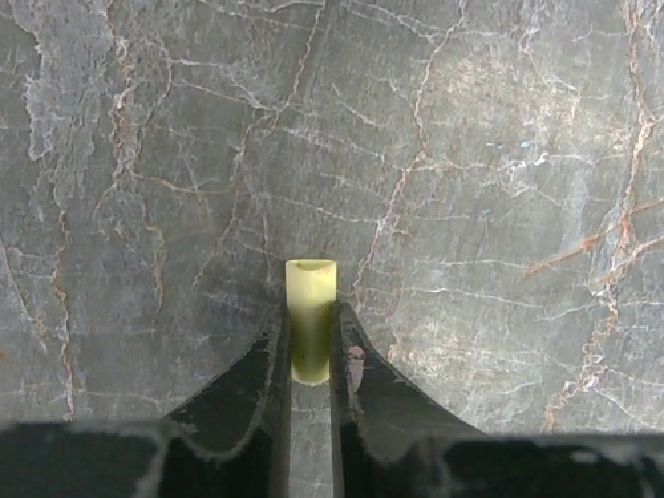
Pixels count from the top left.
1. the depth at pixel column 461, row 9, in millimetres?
137 millimetres
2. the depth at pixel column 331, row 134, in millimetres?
143 millimetres
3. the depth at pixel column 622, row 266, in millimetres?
152 millimetres
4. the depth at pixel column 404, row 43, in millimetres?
139 millimetres
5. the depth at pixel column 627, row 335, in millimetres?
156 millimetres
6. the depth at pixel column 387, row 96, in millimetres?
141 millimetres
